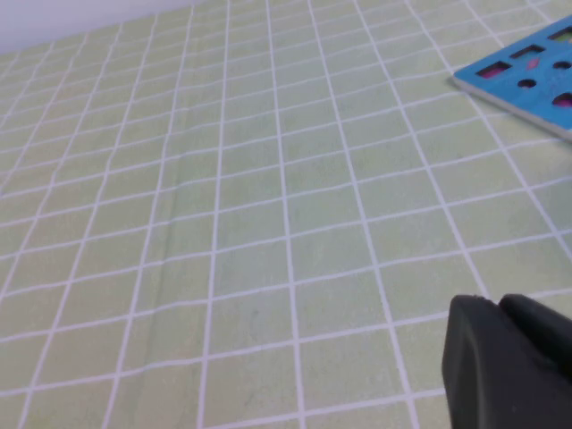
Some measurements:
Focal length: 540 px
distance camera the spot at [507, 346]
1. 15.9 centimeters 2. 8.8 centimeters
2
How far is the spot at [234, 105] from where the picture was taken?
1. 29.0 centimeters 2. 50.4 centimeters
2
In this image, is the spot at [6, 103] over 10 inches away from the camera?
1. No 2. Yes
2
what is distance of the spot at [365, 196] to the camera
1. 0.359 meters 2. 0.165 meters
1
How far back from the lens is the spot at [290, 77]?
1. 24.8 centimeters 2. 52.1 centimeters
2
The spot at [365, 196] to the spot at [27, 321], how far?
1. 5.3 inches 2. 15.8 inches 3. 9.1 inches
3
